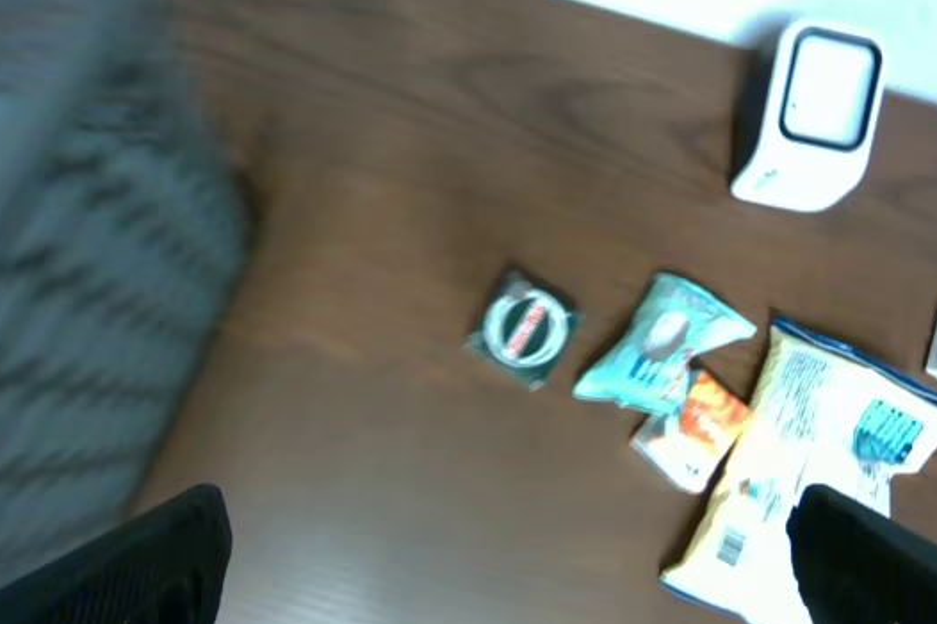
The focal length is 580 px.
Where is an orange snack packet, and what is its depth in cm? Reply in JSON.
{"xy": [684, 439], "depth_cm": 40.2}
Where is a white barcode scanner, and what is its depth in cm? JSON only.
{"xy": [814, 84], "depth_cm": 42.3}
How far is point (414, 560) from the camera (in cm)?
39.3
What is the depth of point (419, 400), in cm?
41.6
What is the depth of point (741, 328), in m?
0.42
